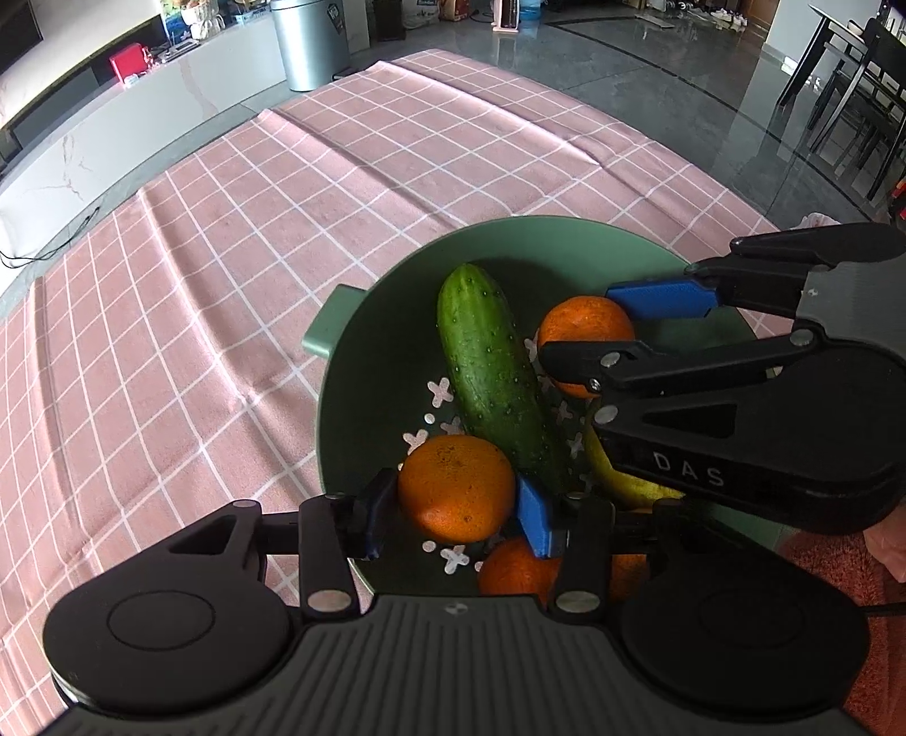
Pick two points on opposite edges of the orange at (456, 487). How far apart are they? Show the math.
True size ≈ 3.8 cm
Opposite edges: (452, 435), (461, 543)
Apparent size = sqrt((461 - 452)^2 + (543 - 435)^2) = 108 px
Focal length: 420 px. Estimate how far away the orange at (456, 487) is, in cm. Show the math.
Distance from the camera = focal length * true size / apparent size = 420 * 3.8 / 108 = 14.8 cm
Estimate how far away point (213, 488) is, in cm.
20.7
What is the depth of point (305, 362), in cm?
24.2
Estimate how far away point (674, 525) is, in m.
0.083
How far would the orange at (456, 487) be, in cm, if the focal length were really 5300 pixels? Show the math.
Distance from the camera = focal length * true size / apparent size = 5300 * 3.8 / 108 = 186.5 cm
